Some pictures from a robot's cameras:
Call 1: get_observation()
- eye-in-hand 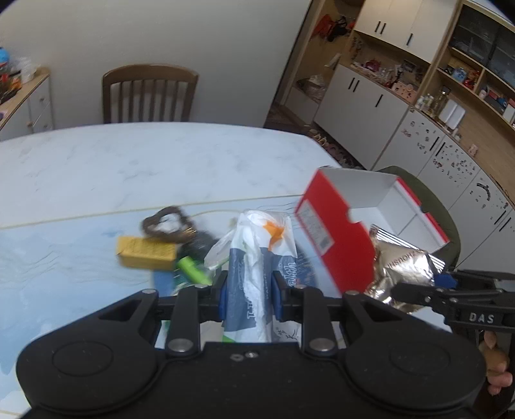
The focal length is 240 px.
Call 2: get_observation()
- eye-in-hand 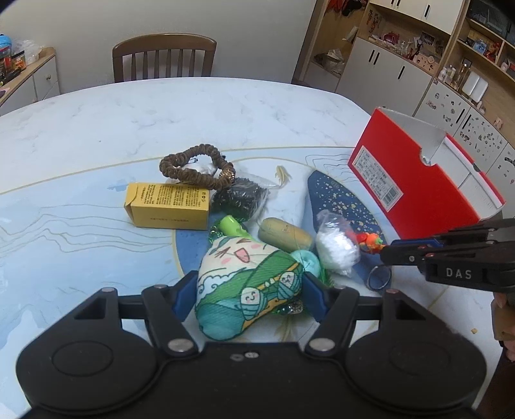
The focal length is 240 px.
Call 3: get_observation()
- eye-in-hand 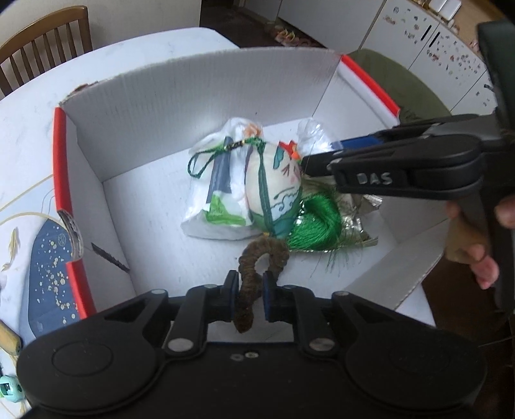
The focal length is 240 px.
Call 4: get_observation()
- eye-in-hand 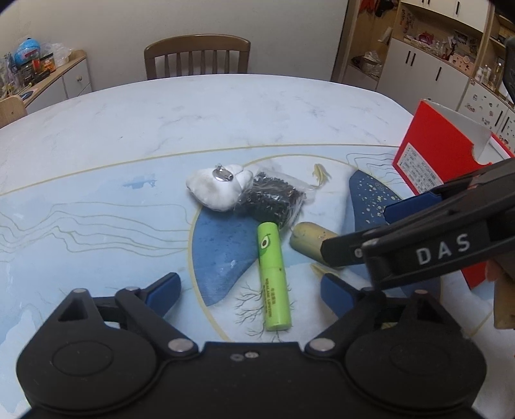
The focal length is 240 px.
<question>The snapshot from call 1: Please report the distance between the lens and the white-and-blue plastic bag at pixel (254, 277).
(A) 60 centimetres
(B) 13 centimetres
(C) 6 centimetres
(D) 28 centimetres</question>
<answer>(B) 13 centimetres</answer>
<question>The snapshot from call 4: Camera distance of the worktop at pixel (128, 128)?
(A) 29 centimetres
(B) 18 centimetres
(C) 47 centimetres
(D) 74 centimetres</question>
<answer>(A) 29 centimetres</answer>
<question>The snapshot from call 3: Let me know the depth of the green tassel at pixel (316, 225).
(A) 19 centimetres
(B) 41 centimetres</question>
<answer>(A) 19 centimetres</answer>
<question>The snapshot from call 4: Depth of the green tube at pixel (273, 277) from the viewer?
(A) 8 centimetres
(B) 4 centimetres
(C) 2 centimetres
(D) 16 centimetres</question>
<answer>(D) 16 centimetres</answer>
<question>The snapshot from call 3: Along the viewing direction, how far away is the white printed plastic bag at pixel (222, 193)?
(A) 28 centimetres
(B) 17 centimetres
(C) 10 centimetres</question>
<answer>(B) 17 centimetres</answer>
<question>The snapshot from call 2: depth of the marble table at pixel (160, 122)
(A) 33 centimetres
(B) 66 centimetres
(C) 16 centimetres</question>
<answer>(A) 33 centimetres</answer>
